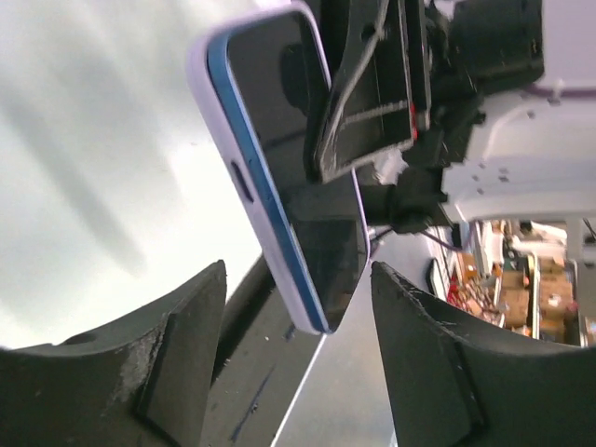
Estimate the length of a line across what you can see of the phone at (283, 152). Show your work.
Real size ≈ 14.8 cm
Edges: (241, 19), (338, 325)
Size in the image = sqrt((338 - 241)^2 + (325 - 19)^2) = 321 px
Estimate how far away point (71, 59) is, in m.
0.240
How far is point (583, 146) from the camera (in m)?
0.302
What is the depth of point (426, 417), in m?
0.084
